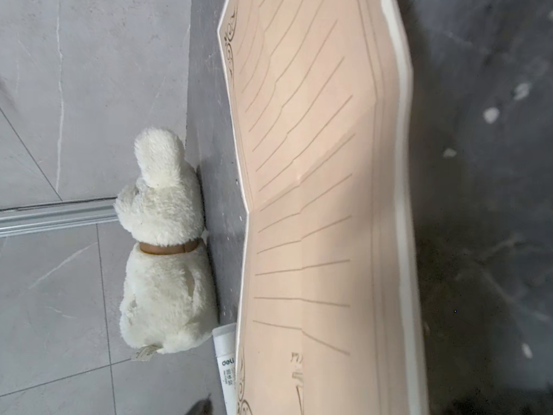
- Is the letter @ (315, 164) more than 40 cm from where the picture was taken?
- Nope.
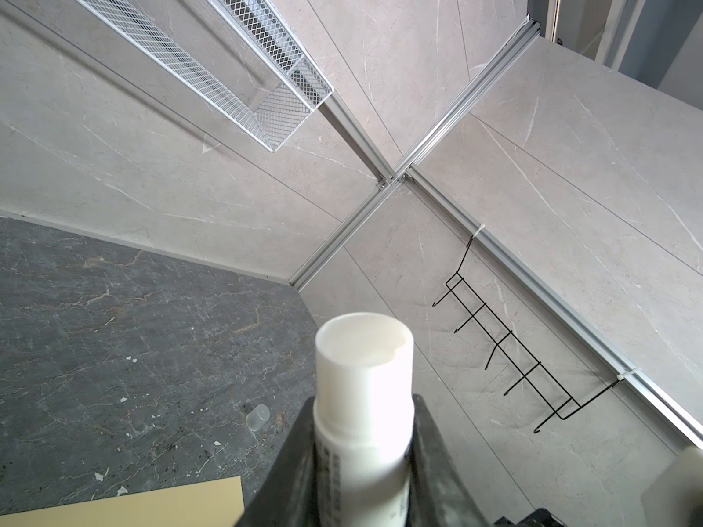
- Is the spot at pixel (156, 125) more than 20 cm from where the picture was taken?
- Yep.
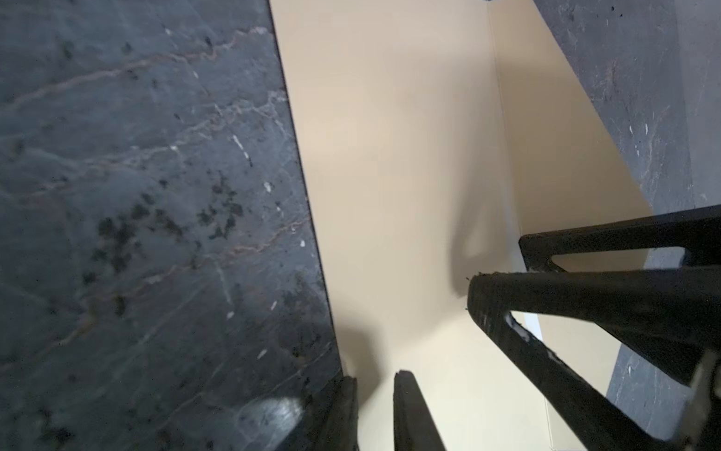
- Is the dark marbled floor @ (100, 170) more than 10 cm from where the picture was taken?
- Nope.
